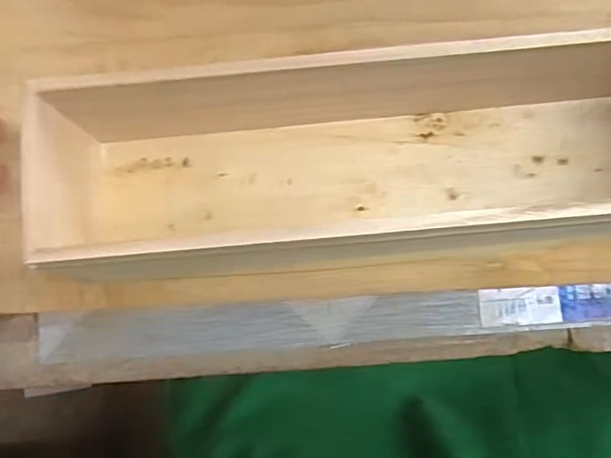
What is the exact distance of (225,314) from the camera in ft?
1.278

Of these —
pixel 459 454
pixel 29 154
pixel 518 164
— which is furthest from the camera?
pixel 459 454

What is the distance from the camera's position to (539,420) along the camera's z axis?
47.6 cm

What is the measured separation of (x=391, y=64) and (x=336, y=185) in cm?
9.2

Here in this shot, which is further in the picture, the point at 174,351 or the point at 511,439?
the point at 511,439

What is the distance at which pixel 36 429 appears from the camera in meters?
1.093

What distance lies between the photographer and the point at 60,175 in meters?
0.331

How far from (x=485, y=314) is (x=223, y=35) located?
267 millimetres

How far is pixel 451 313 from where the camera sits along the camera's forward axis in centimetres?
37.7

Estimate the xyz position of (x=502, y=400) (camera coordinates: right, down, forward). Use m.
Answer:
(0.173, 0.151, 0.499)

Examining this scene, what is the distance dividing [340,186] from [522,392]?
0.268 m

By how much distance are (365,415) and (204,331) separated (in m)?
0.187

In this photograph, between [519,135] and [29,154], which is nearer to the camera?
[29,154]

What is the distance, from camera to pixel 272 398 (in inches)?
19.94

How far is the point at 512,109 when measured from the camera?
1.251 feet

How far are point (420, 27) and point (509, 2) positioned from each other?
68 mm

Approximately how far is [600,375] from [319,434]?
0.800 feet

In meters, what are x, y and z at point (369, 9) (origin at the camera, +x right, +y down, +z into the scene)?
(0.047, -0.158, 0.418)

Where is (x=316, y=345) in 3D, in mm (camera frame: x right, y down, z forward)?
(8, 78, 386)

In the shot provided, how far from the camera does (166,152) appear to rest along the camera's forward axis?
0.394m

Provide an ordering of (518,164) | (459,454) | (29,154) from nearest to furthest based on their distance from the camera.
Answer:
(29,154), (518,164), (459,454)

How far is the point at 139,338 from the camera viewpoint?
1.290 feet
